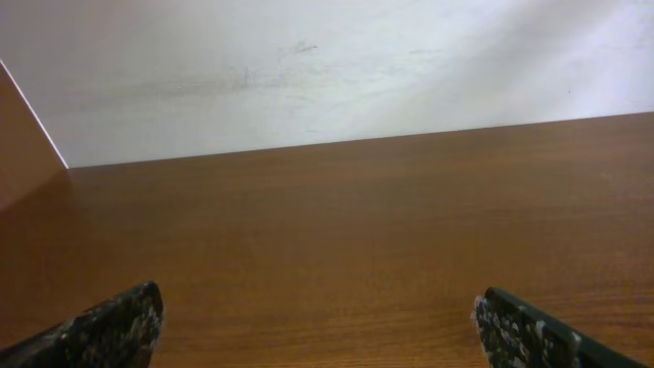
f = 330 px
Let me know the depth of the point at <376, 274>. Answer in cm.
32.7 cm
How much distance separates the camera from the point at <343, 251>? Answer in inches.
14.2 in
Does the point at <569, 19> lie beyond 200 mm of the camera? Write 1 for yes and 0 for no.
1
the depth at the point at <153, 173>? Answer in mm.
590 mm
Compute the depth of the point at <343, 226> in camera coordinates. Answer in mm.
399 mm
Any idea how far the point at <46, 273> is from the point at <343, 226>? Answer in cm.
34.9 cm
